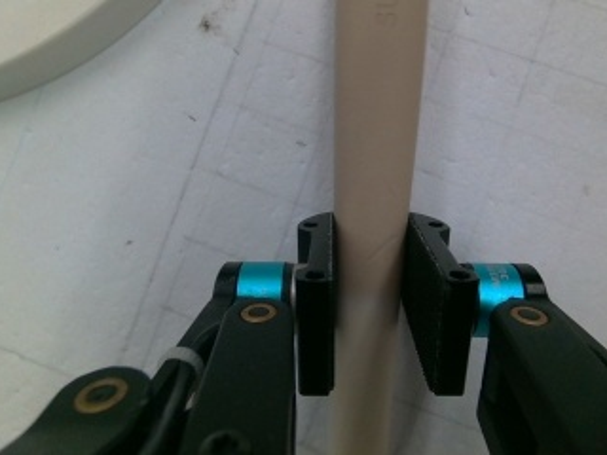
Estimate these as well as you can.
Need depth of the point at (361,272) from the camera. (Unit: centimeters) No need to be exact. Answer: around 9 centimeters
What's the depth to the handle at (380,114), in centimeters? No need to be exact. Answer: around 8 centimeters
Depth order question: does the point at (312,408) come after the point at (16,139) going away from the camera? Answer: no
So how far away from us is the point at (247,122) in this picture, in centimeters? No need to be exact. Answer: around 12 centimeters
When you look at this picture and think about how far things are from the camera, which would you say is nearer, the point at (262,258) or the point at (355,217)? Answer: the point at (355,217)
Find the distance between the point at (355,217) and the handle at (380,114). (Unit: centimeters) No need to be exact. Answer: around 2 centimeters
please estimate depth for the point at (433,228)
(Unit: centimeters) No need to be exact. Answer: around 9 centimeters
